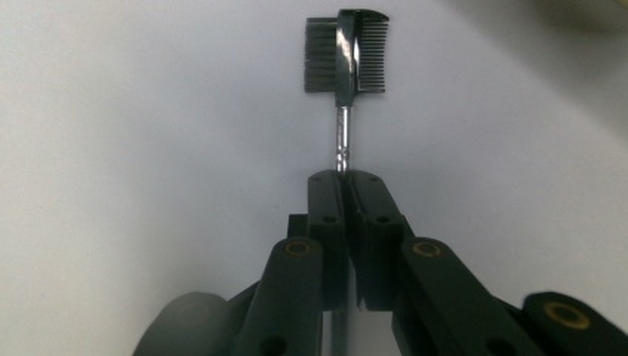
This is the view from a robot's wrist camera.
### What's the distance from my viewpoint to pixel (x=608, y=94)? Tell me briefly.
Estimated at 3.8 inches.

### what is distance of pixel (x=354, y=321) to the camera
Tell me briefly.
4.0 inches, roughly.

### Work out whether pixel (x=338, y=233) or pixel (x=520, y=241) is the more distant one. Answer in a sentence.
The farther one is pixel (x=520, y=241).

